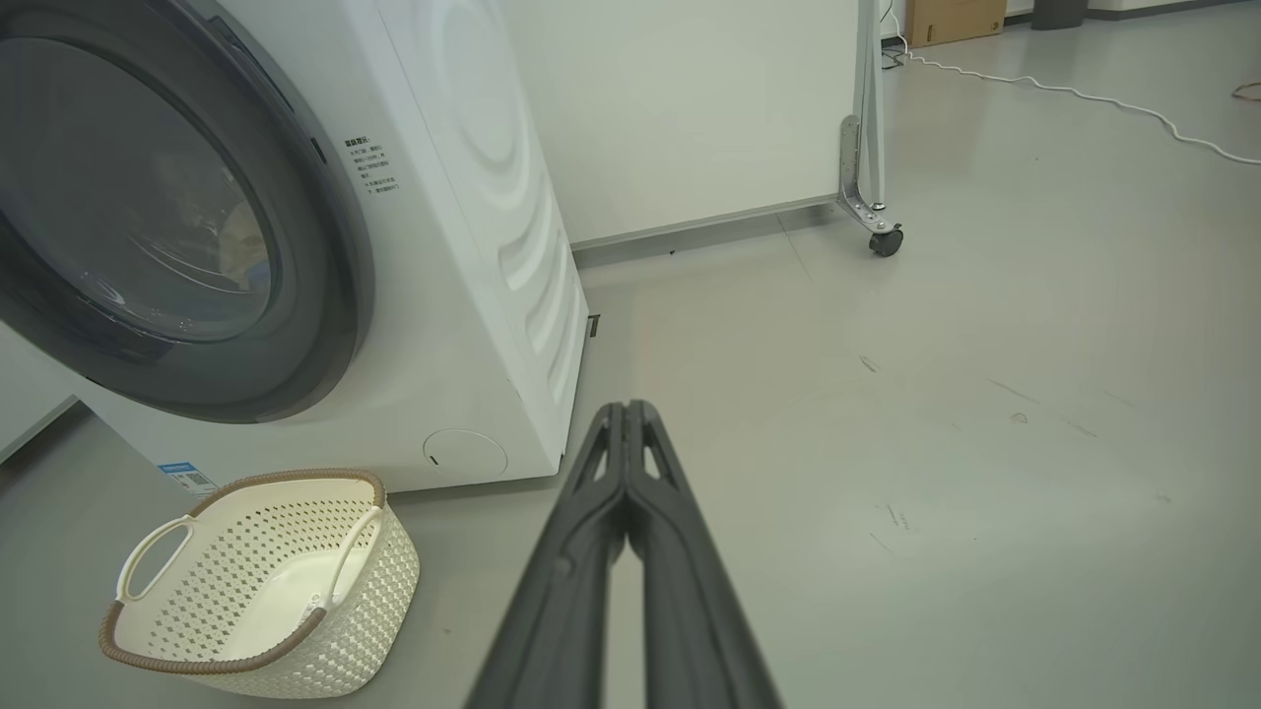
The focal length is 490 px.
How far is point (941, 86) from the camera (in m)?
1.853
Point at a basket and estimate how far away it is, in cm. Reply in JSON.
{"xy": [264, 616], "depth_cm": 59.2}
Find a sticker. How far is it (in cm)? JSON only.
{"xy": [365, 151], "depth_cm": 39.0}
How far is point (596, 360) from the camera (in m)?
0.881
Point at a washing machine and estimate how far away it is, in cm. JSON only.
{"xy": [291, 284], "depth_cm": 45.3}
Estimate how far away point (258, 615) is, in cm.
59.4
